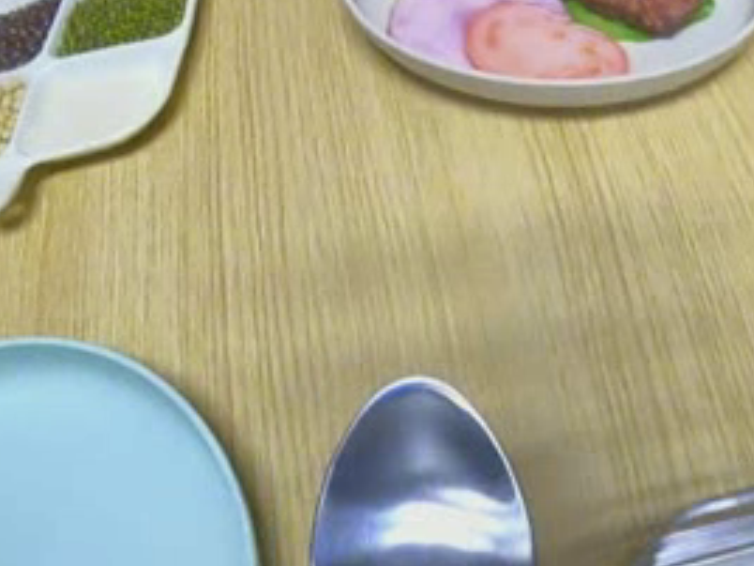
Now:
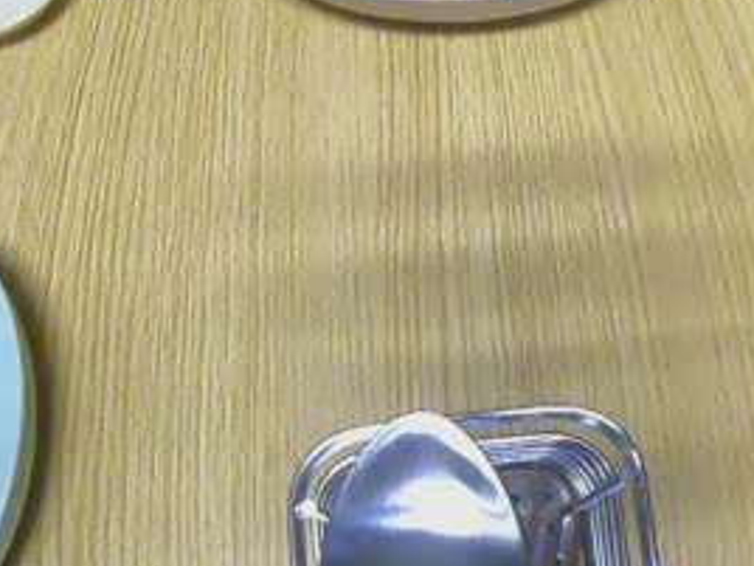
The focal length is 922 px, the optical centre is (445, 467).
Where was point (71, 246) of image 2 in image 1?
[249, 367]
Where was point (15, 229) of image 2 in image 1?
[180, 353]
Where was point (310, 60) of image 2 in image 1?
[459, 154]
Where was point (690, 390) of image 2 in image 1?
out of view
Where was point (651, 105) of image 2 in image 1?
out of view
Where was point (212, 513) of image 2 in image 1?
out of view
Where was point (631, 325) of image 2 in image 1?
out of view
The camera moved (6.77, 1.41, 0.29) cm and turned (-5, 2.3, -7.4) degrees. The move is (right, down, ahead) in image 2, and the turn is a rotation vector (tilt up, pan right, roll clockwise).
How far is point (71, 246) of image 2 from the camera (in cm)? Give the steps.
Same point in image 1: (249, 367)
Lens distortion: too large to triangulate
Depth by eye ≈ 33.0 cm
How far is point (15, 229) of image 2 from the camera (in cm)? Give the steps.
Same point in image 1: (180, 353)
Lens distortion: too large to triangulate
Depth by eye ≈ 33.4 cm
